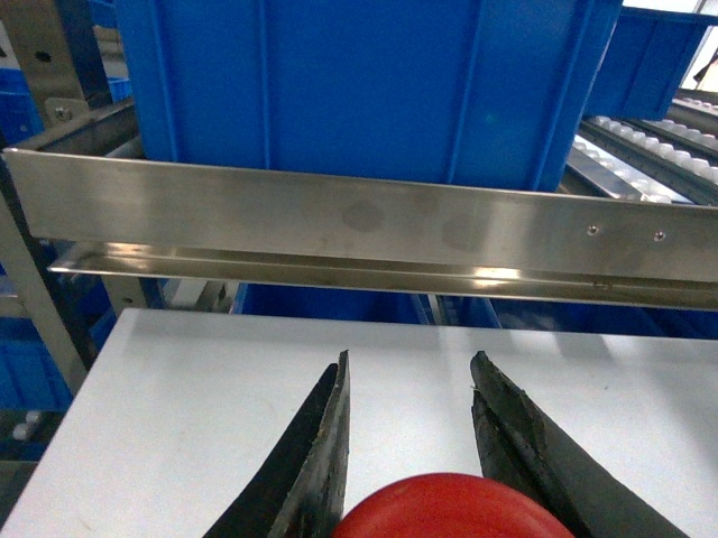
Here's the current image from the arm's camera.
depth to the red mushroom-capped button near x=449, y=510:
62 millimetres.
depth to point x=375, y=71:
301 millimetres.
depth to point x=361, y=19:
284 millimetres.
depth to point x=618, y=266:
379 millimetres.
